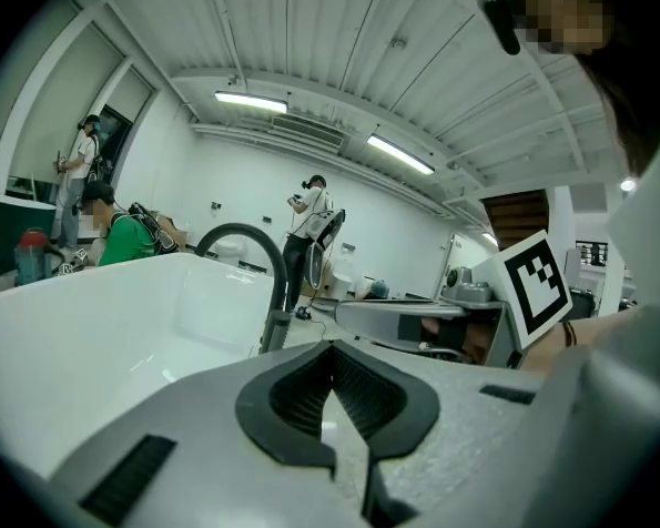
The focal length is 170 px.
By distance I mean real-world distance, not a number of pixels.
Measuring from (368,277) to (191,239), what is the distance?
13.594ft

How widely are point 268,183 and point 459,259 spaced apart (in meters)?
5.500

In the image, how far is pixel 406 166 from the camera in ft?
9.801

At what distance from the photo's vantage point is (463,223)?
408.5 centimetres

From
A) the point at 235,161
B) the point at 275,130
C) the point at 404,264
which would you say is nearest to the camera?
the point at 275,130

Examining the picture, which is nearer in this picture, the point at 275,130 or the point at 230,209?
the point at 275,130

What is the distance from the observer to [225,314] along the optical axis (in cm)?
95.8

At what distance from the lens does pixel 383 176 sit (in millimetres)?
3162

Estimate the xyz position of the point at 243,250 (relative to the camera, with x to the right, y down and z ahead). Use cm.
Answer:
(-173.8, -27.4, 313.9)

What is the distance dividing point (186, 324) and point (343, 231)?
3220mm

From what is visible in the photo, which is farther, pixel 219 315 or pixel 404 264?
pixel 404 264

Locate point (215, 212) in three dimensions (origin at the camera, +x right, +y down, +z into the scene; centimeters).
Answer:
(-244.3, -109.7, 308.7)

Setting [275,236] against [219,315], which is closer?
[219,315]

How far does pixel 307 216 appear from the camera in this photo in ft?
5.651

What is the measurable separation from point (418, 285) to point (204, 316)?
4542mm

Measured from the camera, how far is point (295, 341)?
60.25 inches

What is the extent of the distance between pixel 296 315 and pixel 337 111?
3.068 metres

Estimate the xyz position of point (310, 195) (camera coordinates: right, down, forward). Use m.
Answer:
(-0.214, -0.733, 1.712)

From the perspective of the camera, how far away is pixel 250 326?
3.296 feet

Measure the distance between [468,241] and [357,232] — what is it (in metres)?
3.697

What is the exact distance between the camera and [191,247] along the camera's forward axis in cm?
308.4

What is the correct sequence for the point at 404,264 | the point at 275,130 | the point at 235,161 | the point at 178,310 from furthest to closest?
the point at 404,264 → the point at 235,161 → the point at 275,130 → the point at 178,310

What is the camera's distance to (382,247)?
150.75 inches
